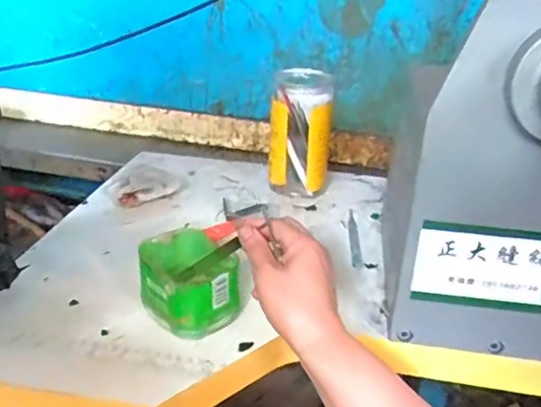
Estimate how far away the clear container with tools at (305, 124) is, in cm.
79.0
